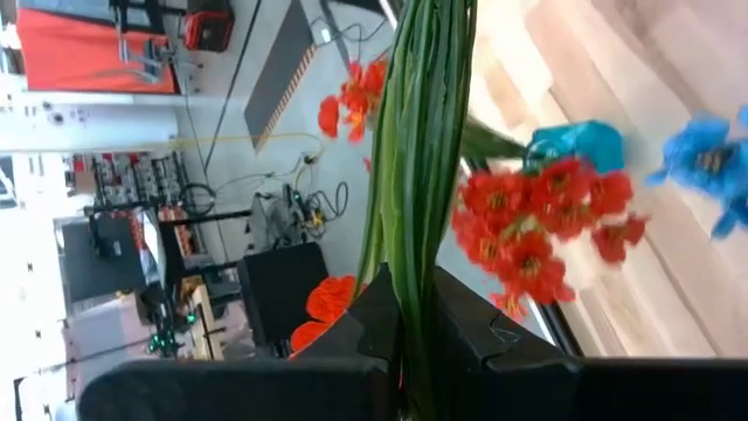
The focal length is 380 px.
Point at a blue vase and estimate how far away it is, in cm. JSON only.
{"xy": [588, 139], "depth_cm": 36.3}
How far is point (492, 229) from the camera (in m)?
0.229
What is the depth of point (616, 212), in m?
0.198
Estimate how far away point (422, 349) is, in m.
0.083
